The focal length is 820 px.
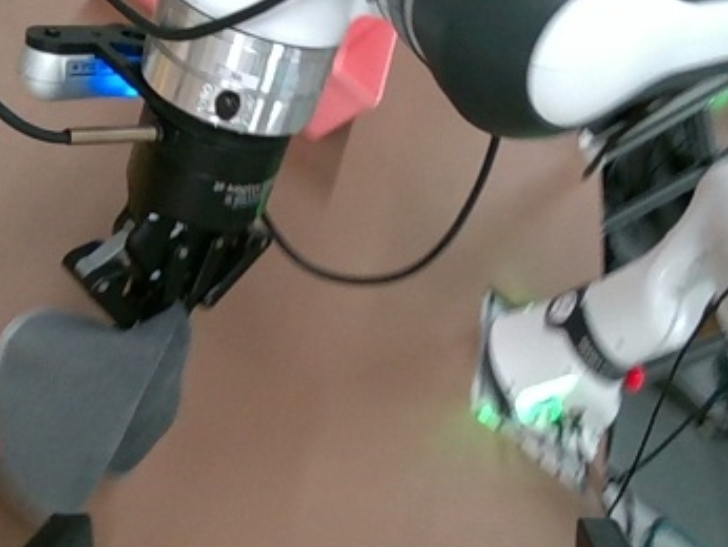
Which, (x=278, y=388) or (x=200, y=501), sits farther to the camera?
(x=278, y=388)

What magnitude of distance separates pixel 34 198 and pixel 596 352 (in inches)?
26.06

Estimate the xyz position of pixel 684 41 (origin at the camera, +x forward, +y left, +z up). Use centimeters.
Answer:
(34.0, -13.8, 10.0)

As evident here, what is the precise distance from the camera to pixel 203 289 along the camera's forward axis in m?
0.486

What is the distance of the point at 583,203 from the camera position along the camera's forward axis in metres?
1.510

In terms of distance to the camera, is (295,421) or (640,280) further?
(640,280)

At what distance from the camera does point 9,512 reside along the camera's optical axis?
587 millimetres

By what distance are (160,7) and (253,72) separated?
0.199 ft

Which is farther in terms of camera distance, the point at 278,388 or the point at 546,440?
the point at 546,440

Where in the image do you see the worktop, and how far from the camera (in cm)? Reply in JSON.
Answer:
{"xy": [383, 510], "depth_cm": 83.4}

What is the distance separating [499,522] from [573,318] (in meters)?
0.261

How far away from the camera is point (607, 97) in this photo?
33.8 centimetres

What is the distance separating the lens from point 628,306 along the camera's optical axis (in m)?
0.965

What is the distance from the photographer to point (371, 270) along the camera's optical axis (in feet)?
3.228

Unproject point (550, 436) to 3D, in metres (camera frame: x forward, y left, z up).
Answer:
(1.084, -0.247, -0.214)

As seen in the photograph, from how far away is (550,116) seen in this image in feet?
1.110

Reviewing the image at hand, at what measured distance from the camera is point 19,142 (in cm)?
71.7

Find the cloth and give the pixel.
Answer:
(85,407)

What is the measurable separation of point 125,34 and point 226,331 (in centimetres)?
39.9
